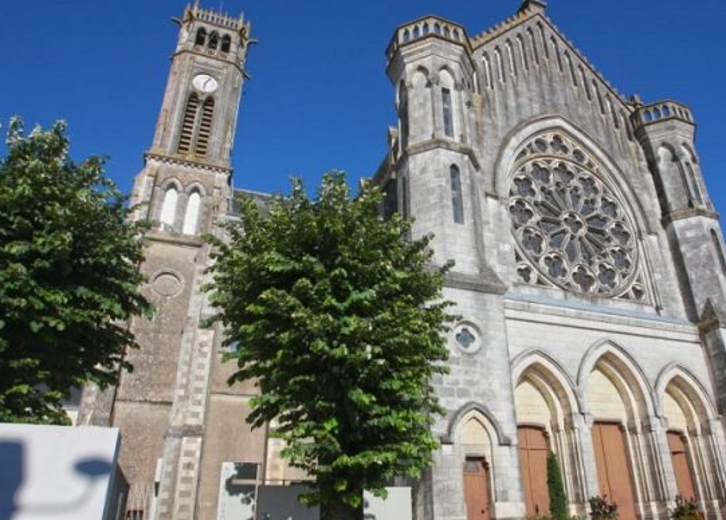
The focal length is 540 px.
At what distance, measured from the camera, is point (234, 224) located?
10.2 m

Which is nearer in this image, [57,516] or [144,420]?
[57,516]

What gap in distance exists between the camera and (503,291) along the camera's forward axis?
16580mm

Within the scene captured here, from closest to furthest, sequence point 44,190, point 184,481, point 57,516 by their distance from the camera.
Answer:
1. point 57,516
2. point 44,190
3. point 184,481

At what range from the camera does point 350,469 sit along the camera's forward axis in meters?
8.02

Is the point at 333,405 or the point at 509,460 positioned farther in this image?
the point at 509,460

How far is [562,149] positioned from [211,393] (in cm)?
1896

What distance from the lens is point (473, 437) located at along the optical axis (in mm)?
14720

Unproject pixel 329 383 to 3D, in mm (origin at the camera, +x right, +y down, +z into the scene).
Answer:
(-493, 1914, 8259)

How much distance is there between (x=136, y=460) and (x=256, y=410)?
1629 centimetres

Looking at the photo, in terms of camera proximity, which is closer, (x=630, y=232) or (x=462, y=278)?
(x=462, y=278)

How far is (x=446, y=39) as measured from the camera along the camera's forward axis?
2098 cm

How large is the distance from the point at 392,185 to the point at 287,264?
15.8m

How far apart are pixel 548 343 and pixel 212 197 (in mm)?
20810

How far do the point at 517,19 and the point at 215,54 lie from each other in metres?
21.0

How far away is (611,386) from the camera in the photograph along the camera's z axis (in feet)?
59.6

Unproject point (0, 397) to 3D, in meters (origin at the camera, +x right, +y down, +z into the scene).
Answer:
(-5.55, 2.14, 8.82)

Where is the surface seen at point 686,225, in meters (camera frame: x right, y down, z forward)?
(13.87, -1.48, 21.75)

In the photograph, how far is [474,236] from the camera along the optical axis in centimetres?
1753

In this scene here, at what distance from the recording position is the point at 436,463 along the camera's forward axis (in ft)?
44.7

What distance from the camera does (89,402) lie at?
22.6 m

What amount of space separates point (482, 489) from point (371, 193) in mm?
9469

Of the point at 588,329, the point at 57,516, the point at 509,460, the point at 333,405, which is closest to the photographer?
the point at 57,516
